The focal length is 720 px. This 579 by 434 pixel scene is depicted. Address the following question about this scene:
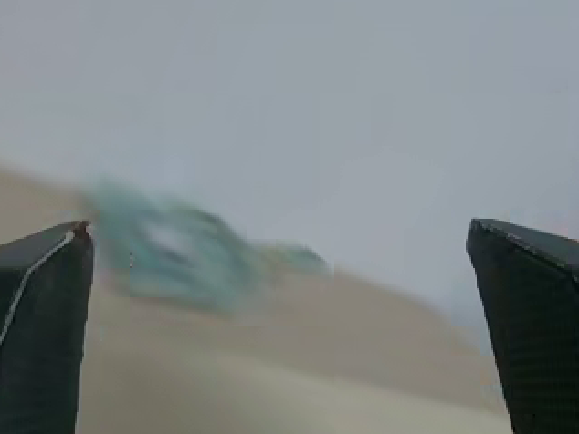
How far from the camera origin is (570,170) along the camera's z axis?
871mm

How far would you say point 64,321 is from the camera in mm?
85

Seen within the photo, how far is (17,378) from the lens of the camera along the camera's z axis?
67mm

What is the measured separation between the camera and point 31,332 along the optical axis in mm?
72

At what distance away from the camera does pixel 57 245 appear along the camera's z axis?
84mm

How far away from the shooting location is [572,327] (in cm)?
7.7

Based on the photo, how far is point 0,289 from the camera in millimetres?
71

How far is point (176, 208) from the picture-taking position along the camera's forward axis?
0.626m
